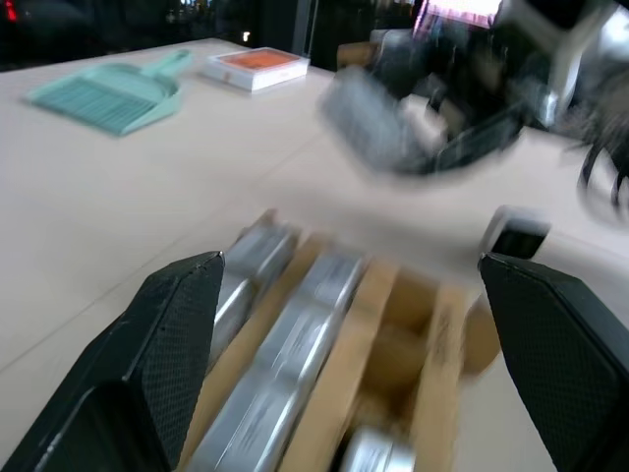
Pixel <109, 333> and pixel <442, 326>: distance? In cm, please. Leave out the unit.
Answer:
18.2
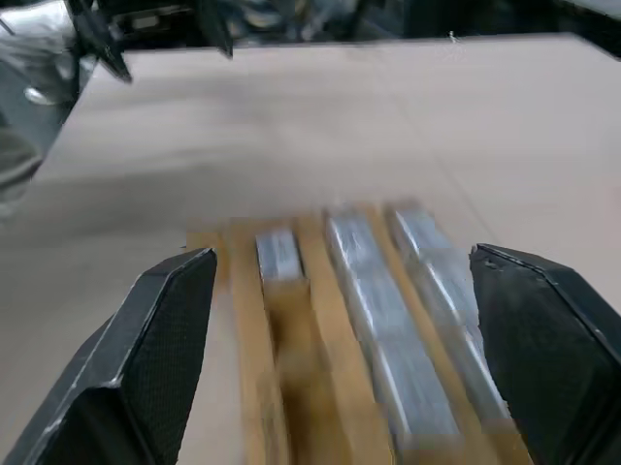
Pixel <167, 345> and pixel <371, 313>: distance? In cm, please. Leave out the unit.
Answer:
14.8
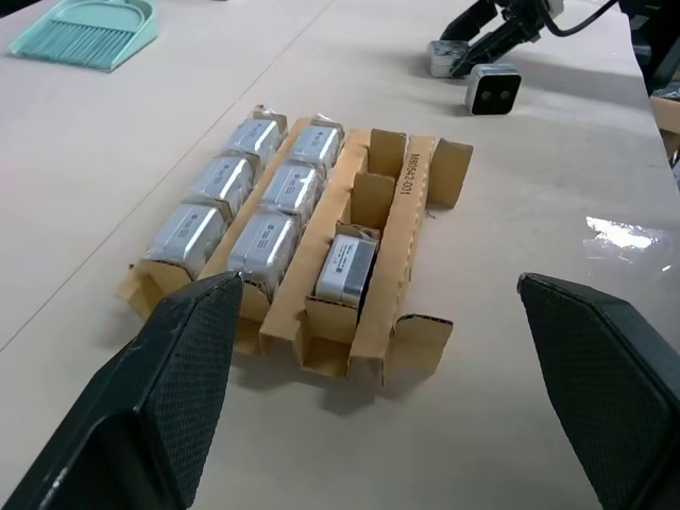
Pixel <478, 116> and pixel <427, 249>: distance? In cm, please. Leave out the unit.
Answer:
18.1
